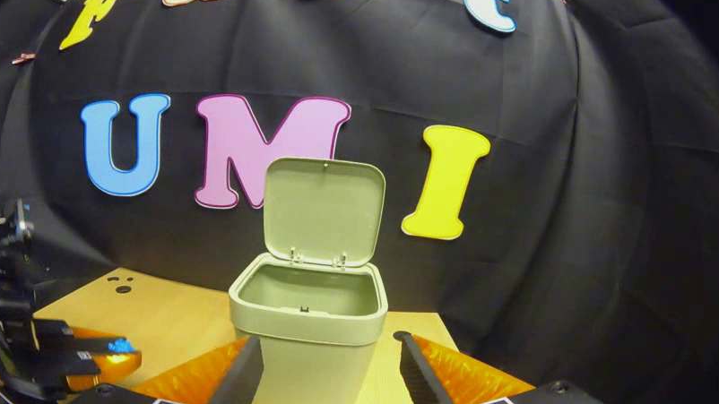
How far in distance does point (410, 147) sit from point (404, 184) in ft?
0.302

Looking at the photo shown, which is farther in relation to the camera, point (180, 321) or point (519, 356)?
point (519, 356)

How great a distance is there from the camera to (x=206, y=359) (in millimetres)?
98

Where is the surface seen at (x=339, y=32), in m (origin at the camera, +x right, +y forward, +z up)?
(-0.033, 0.536, 0.429)

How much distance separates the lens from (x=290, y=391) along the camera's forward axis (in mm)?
317

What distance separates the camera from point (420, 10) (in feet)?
1.737

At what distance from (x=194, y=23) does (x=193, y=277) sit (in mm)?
808

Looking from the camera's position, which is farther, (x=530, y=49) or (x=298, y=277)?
(x=530, y=49)

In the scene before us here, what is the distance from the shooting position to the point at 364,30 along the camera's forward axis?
537mm

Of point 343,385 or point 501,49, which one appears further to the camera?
point 501,49

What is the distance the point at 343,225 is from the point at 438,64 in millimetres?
452

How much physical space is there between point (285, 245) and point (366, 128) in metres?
0.315

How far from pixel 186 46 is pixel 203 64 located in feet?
0.298

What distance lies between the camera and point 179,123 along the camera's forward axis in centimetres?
54.8

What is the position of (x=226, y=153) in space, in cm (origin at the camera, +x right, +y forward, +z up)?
(-28.8, 57.6, 12.5)

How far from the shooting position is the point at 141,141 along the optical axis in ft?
1.770

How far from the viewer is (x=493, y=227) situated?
678 millimetres

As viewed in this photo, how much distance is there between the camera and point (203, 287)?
0.754 m

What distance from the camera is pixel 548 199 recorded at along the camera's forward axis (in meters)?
0.649

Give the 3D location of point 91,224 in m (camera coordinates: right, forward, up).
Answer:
(-0.826, 0.601, -0.059)

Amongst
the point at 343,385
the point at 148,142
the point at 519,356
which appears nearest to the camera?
the point at 343,385

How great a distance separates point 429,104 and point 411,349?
0.572 m

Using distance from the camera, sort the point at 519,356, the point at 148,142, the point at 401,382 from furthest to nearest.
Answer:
1. the point at 519,356
2. the point at 148,142
3. the point at 401,382
